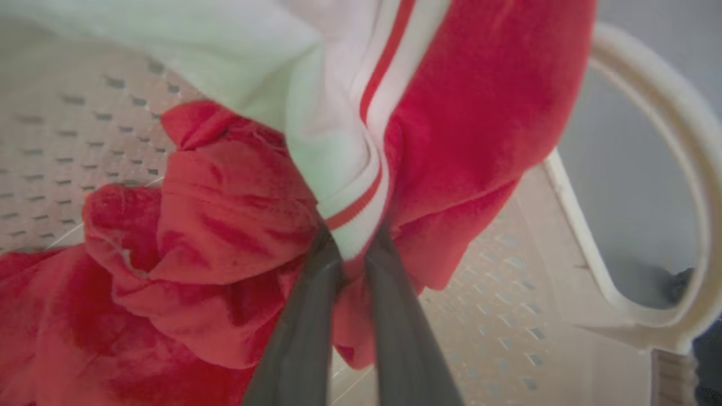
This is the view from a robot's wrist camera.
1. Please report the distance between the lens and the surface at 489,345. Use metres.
0.162 metres.
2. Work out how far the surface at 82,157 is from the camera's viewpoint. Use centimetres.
10.7 centimetres.
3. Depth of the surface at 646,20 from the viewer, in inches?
12.7 inches.
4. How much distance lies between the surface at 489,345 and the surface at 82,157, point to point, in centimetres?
22.1 centimetres.
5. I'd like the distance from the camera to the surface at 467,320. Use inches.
7.1 inches.
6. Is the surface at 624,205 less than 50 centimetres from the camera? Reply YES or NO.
YES.
